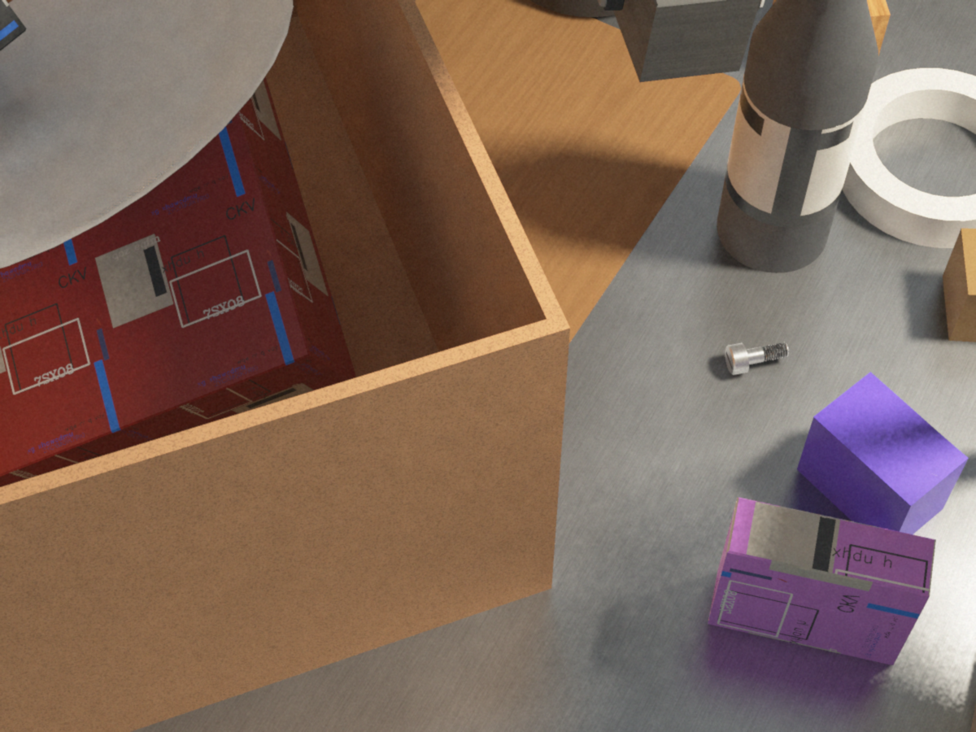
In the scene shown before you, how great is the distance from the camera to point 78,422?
0.722 m

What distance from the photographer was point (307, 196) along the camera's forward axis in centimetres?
90.0

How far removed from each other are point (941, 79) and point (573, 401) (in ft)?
0.939

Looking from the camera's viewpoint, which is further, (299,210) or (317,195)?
(317,195)

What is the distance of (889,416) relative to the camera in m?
0.769

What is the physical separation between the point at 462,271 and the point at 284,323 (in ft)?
0.264

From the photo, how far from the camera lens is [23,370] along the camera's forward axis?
734 mm

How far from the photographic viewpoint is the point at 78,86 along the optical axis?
738 mm

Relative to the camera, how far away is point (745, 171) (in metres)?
0.824

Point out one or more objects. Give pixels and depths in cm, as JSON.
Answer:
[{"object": "box", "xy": [821, 581], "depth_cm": 70.4}, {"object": "bolt", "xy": [752, 355], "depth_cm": 83.4}]

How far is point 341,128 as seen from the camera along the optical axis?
36.45 inches

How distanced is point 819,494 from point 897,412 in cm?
6.1

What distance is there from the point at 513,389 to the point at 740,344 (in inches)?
9.91

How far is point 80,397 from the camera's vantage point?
0.725 metres

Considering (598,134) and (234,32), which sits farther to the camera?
(598,134)

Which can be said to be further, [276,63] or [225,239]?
[276,63]

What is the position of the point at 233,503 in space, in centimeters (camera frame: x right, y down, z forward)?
(-9.4, 5.1, 60.9)

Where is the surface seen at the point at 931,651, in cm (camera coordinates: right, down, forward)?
(20.4, 13.2, 76.0)
